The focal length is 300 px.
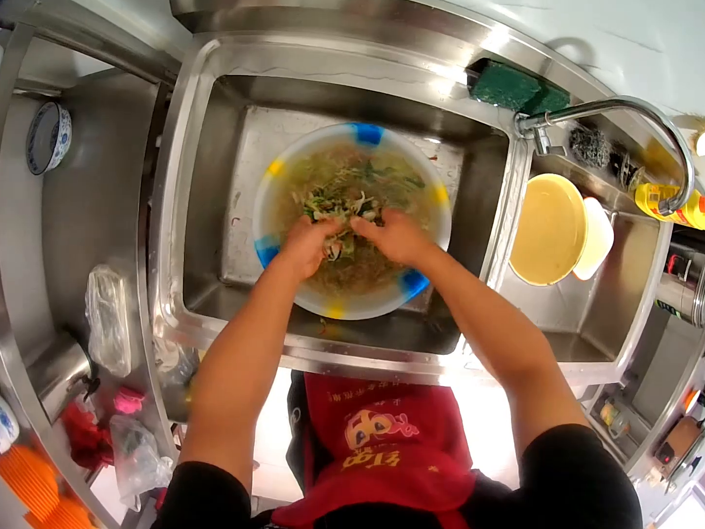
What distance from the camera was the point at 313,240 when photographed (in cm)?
44.9

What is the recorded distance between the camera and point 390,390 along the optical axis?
59.1 cm

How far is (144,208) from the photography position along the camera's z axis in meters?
0.558

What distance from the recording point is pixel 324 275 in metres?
0.603

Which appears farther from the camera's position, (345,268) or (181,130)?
(345,268)

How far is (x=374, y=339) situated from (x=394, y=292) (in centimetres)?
10.9

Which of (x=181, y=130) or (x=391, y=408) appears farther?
(x=391, y=408)

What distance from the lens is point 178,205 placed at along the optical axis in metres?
0.427

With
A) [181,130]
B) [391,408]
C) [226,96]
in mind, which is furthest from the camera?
[391,408]

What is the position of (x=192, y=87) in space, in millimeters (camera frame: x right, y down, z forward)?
(-263, -290, 375)

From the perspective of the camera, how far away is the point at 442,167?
0.611m

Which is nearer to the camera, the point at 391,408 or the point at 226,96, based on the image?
the point at 226,96

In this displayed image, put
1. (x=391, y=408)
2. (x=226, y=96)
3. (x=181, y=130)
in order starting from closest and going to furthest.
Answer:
(x=181, y=130) < (x=226, y=96) < (x=391, y=408)

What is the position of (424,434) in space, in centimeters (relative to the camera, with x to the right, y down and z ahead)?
(12.9, 31.0, 47.4)

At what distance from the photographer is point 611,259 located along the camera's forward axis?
64.5cm

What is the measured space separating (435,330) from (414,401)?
0.511 feet

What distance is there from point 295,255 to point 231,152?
1.014 ft

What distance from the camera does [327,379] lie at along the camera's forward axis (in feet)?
1.990

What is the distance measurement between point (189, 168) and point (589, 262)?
0.947 meters

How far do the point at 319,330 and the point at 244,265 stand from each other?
0.837 feet

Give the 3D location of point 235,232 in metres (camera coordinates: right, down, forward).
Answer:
(-0.263, -0.073, 0.633)

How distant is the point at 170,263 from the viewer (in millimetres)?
448

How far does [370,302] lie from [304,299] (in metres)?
0.132
